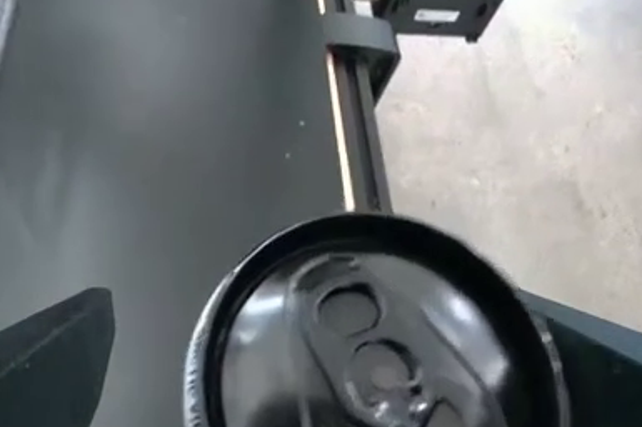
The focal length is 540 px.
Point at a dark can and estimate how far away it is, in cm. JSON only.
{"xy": [377, 401], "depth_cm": 7.4}
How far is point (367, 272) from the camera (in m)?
0.083
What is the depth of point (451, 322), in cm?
8.1
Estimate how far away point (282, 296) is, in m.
0.081
